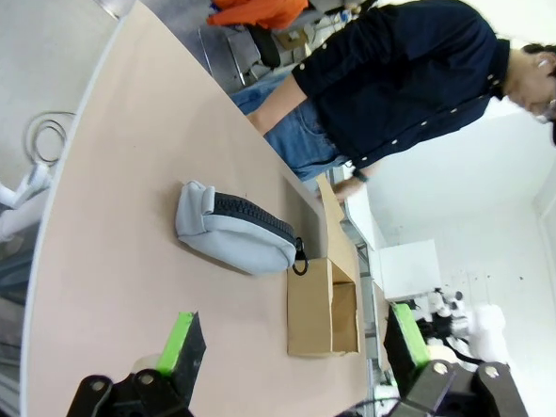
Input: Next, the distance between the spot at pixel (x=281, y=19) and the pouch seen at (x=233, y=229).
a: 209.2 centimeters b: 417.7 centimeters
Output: a
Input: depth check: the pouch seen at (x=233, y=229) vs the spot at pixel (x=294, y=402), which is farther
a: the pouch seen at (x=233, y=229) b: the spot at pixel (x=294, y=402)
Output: b
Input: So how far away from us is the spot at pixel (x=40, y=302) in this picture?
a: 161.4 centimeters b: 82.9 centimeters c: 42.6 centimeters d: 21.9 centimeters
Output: d
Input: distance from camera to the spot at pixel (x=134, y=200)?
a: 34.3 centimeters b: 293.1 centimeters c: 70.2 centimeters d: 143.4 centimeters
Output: a
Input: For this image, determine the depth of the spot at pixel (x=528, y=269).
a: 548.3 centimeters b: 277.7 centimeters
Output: b
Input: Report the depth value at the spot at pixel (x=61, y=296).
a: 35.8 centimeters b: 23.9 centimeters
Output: b
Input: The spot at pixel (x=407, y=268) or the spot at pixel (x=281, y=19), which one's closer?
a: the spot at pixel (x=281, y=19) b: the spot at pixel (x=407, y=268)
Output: a
